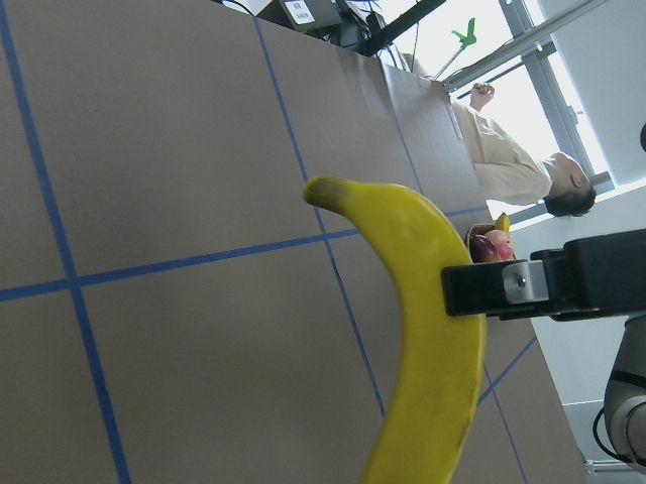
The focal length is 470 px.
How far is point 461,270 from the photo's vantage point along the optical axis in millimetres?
208

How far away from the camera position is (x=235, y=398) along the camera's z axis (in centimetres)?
53.1

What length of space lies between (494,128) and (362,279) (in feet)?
4.521

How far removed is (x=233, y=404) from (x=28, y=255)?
26.0 cm

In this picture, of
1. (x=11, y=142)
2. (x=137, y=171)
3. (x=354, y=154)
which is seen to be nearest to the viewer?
(x=11, y=142)

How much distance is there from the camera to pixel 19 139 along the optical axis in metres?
0.443

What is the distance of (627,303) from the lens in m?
0.190

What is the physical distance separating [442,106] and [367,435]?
39.02 inches

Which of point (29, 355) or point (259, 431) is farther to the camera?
point (259, 431)

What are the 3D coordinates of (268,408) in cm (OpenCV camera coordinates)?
(-6.5, 19.8, 56.2)

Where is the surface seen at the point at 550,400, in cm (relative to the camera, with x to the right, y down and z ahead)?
(61.3, 42.3, 126.1)

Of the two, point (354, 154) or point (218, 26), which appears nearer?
point (218, 26)

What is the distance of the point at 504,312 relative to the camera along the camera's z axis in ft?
0.672

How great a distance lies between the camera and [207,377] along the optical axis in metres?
0.514

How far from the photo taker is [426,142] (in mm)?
1176

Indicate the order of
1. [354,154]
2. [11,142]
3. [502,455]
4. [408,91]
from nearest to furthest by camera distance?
[11,142], [354,154], [502,455], [408,91]

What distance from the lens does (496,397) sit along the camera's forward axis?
102.1cm

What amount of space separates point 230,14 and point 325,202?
0.631 metres

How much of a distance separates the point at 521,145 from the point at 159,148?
5.330 ft

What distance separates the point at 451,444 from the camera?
0.670ft

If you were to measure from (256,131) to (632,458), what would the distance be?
659mm

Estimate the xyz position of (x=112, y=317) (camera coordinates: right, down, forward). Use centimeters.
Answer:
(-20.5, 7.1, 45.6)

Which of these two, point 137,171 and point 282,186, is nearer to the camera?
point 137,171
